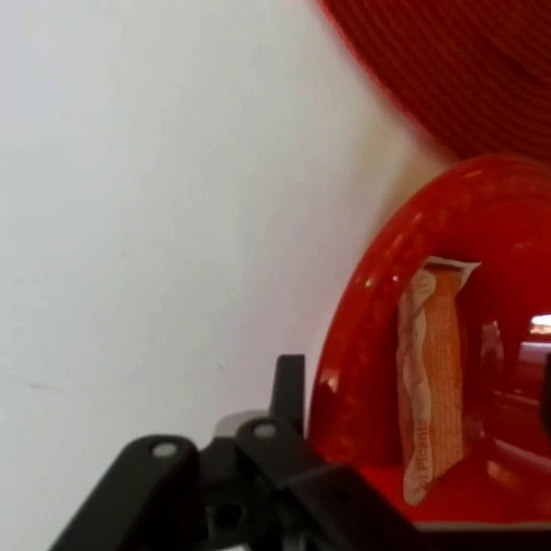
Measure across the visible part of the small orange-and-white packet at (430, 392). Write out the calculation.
True size ~ 8.3 cm
Edge pixels: (423, 498), (440, 258)
Size in the image = sqrt((440 - 423)**2 + (498 - 258)**2) = 241 px
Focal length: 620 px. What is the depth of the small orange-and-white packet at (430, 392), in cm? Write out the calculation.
Depth = focal length * true size / size in the image = 620 * 8.3 / 241 = 21.4 cm
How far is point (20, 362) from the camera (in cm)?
14.7
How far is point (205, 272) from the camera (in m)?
0.172
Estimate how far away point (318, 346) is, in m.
0.200
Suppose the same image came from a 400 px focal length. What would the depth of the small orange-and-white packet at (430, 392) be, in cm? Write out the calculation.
Depth = focal length * true size / size in the image = 400 * 8.3 / 241 = 13.8 cm
